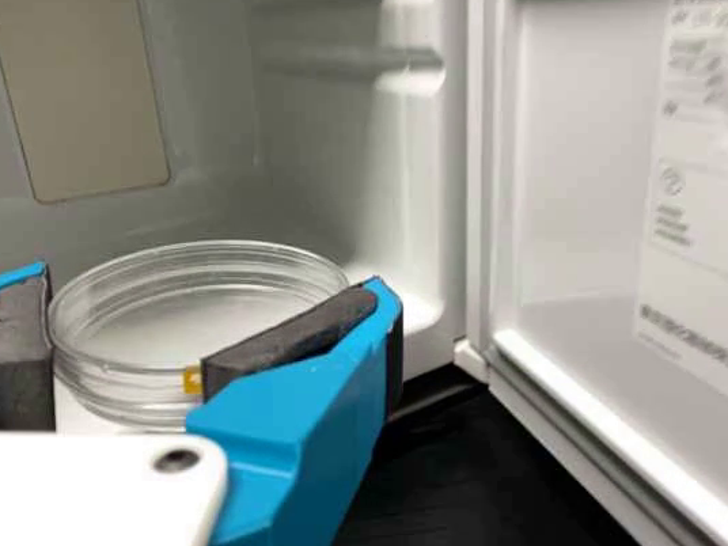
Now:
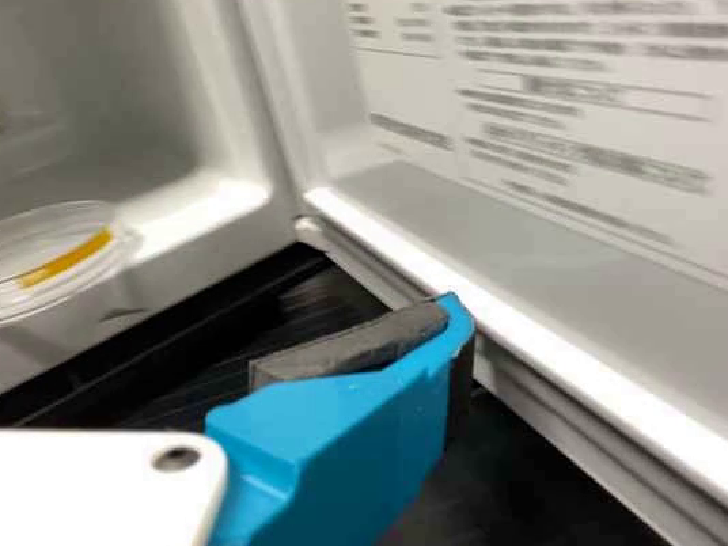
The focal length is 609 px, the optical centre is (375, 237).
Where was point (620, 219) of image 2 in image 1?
out of view
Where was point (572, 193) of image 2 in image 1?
out of view
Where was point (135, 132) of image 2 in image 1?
[285, 205]
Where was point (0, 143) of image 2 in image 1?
[160, 195]
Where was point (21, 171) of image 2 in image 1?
[172, 225]
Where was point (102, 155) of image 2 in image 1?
[251, 223]
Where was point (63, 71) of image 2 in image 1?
[231, 137]
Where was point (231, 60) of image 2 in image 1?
[446, 188]
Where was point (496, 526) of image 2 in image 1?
out of view
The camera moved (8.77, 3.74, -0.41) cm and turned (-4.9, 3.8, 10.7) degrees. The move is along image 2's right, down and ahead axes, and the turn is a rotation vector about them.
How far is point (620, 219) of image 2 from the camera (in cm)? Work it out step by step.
Match in image 1: out of view, so can't triangulate
Depth by eye ≈ 14.7 cm
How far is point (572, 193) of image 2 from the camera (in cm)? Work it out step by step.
Match in image 1: out of view, so can't triangulate
Depth by eye ≈ 15.9 cm
